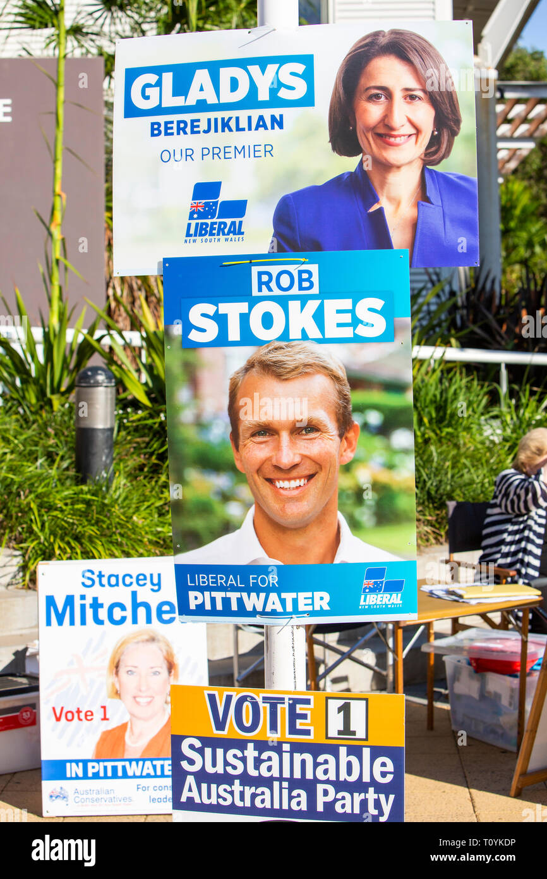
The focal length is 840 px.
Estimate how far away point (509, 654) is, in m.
4.441
